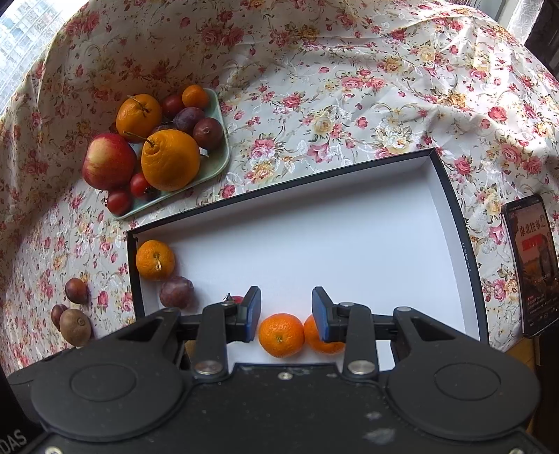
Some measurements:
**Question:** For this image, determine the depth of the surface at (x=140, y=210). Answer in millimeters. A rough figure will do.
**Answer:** 284 mm

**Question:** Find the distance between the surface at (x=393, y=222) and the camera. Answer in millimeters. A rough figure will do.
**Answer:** 240 mm

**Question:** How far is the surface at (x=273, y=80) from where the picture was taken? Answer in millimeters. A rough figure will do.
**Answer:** 309 mm

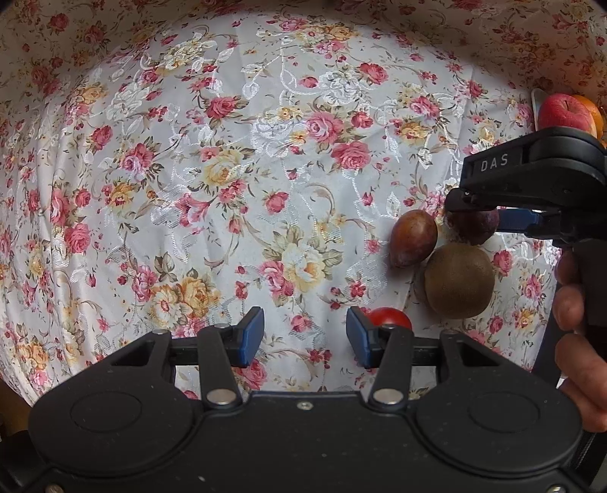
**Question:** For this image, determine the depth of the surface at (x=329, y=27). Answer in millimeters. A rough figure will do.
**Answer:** 210 mm

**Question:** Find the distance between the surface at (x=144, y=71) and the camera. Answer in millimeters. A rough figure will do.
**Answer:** 195 mm

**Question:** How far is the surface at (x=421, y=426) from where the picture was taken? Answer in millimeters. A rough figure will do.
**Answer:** 48 mm

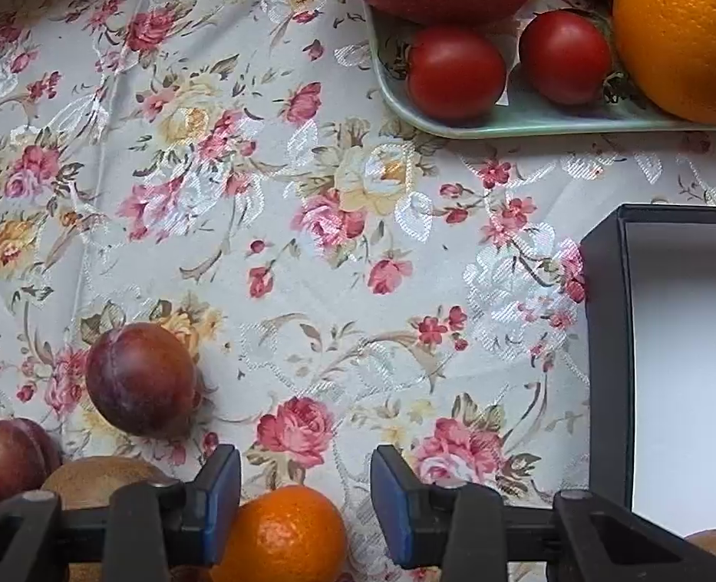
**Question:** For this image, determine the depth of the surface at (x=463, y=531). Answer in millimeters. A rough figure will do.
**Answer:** 78 mm

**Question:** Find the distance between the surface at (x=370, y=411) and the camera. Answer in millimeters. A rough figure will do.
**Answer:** 181 mm

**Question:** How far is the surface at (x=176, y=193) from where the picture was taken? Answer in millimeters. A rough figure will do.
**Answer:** 200 mm

